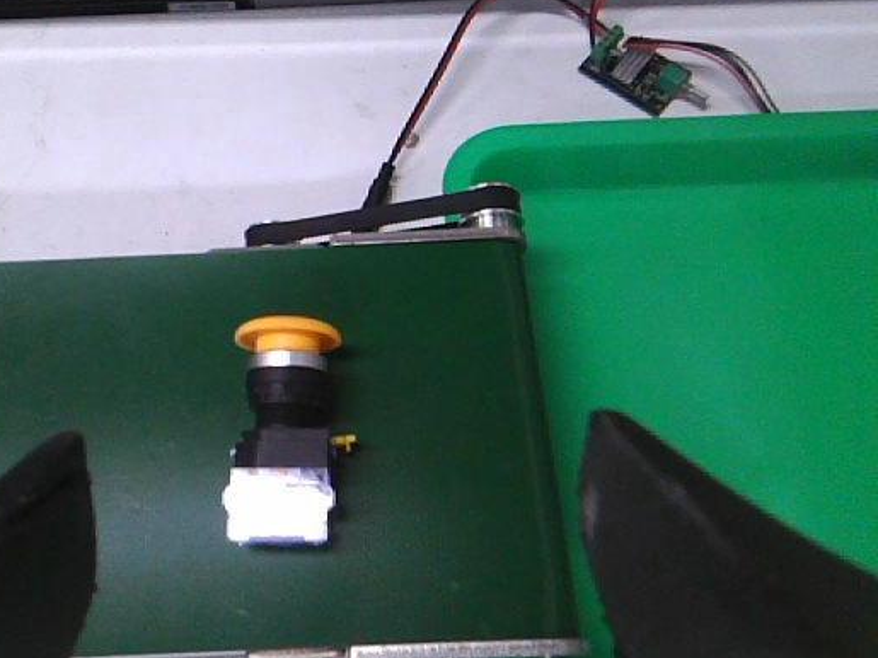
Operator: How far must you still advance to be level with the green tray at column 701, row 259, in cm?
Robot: About 28.0 cm.
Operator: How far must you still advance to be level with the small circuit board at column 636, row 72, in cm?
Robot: About 35.3 cm.
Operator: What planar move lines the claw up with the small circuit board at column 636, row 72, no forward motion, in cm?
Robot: Right: 15.7 cm, up: 0.6 cm.
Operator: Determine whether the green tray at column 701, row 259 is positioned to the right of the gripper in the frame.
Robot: Yes.
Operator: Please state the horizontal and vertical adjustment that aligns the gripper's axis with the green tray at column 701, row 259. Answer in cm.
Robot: Right: 17.3 cm, down: 7.2 cm.
